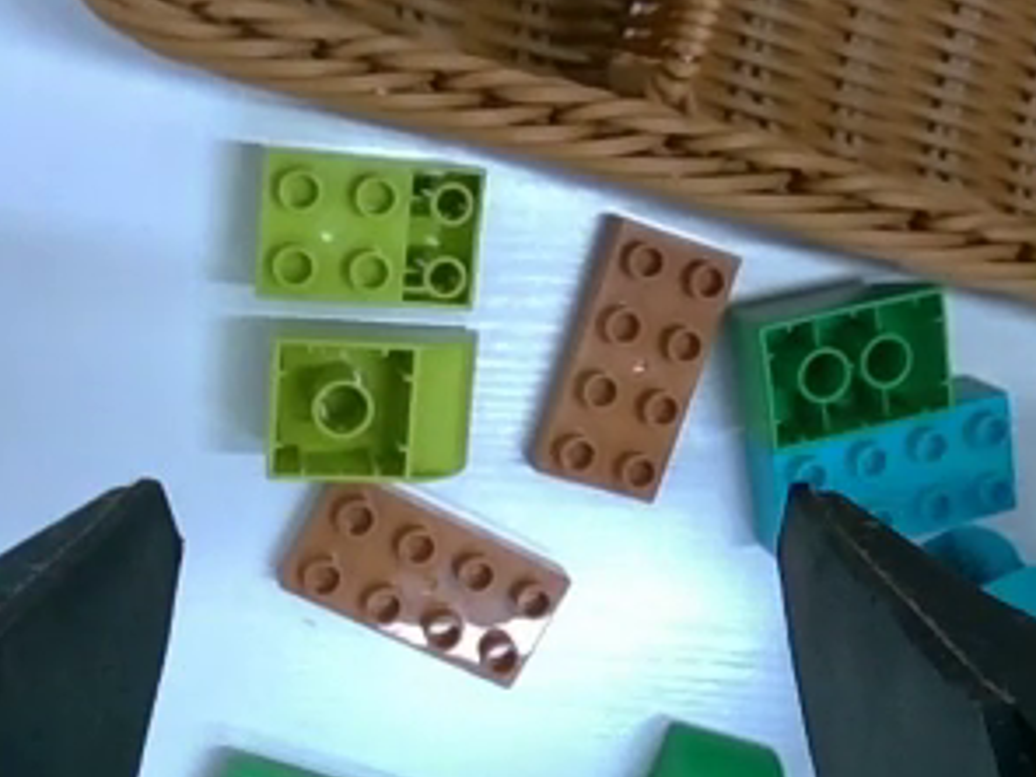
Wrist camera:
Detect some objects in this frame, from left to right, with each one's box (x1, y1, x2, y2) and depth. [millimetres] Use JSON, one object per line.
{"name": "green toy block", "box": [256, 147, 483, 308], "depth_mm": 291}
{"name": "green toy block", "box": [270, 329, 476, 480], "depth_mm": 306}
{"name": "brown toy block", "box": [280, 483, 570, 686], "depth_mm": 322}
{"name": "brown toy block", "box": [532, 217, 738, 500], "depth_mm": 323}
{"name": "green toy block", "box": [732, 284, 952, 448], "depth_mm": 325}
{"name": "blue toy block", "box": [746, 378, 1015, 550], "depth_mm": 335}

